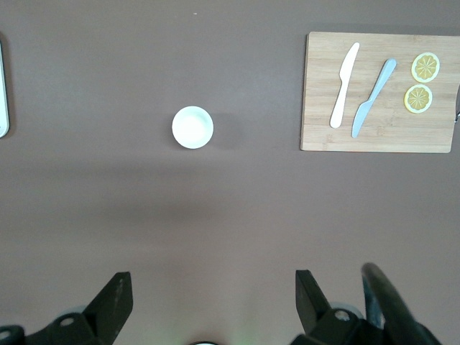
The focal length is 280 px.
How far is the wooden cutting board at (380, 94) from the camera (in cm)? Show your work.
Physical span ≈ 23.6 cm
Edge pixels: (379, 151), (382, 34)
Span in the image = √((382 - 379)² + (151 - 34)²) = 117 px
Distance from the camera = focal length × physical span / span in the image = 280 × 23.6 / 117 = 56.5 cm
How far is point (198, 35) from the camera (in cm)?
55.7
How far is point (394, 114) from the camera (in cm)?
58.3
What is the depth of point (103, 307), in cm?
11.6
